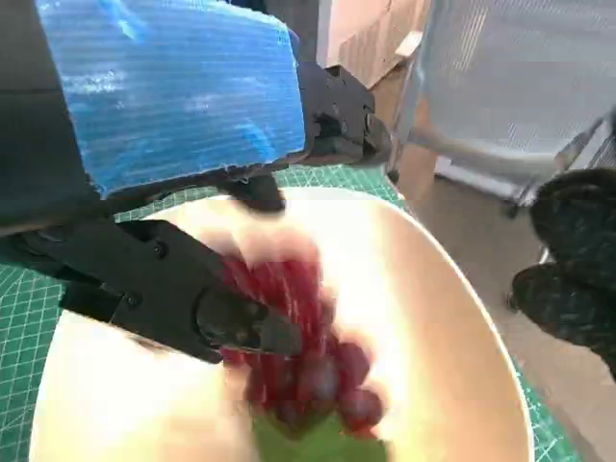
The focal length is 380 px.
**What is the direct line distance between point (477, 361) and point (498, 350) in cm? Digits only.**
1.3

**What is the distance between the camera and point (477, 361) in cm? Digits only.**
21.5

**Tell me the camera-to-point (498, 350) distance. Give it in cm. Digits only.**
20.8

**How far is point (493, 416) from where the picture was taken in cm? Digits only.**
19.5

